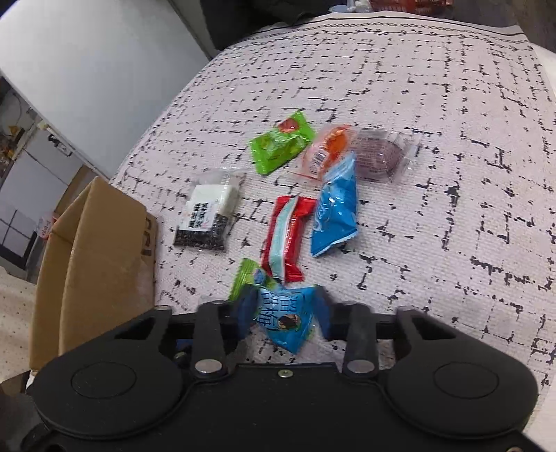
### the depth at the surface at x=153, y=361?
About 2.1 in

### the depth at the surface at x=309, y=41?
About 13.3 in

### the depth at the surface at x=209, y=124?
About 13.1 in

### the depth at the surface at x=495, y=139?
About 6.0 in

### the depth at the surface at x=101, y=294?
About 6.8 in

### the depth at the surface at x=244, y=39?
About 17.7 in

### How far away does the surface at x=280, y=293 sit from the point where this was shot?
About 5.3 in

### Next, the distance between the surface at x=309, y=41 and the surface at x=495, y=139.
About 12.8 in

